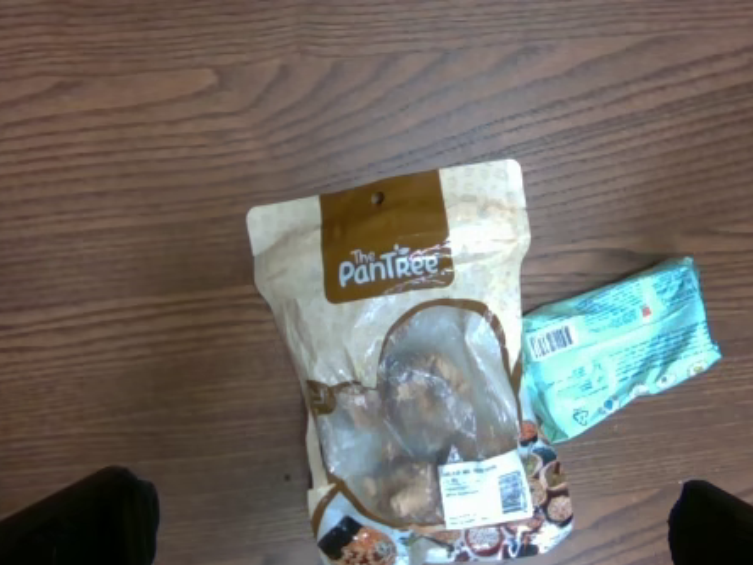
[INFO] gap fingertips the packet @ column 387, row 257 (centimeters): 20.4
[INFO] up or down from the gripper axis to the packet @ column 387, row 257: down
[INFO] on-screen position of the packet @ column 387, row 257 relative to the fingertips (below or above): above
